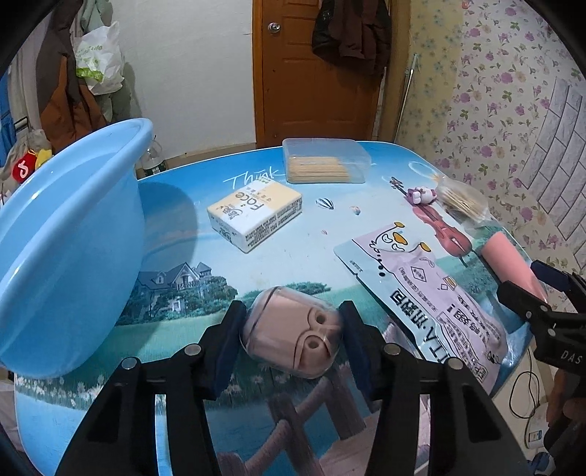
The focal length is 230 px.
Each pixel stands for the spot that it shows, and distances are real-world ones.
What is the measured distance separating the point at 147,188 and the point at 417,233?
0.302m

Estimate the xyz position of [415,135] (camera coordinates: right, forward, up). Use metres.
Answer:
(0.817, 1.193, 0.746)

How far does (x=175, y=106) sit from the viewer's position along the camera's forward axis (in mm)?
1049

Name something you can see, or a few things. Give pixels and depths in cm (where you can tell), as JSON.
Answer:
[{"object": "light-blue plastic basin", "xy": [66, 241]}, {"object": "scenic-print table", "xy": [175, 227], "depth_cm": 18.1}]

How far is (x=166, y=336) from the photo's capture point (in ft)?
0.376

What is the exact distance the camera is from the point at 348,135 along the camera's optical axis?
152.2 centimetres

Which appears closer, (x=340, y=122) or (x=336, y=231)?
(x=336, y=231)

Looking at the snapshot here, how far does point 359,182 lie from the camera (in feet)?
0.767

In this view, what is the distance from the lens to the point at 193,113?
3.713ft

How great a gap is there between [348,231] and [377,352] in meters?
0.120

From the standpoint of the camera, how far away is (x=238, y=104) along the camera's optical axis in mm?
1184

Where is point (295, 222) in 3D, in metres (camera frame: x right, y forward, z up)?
(0.003, 0.185, 0.021)

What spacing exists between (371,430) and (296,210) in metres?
0.165

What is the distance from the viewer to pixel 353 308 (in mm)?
105

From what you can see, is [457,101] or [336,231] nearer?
[336,231]

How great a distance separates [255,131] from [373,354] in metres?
1.557

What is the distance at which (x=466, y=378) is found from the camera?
50 millimetres

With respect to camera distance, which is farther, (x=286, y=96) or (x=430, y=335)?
(x=286, y=96)
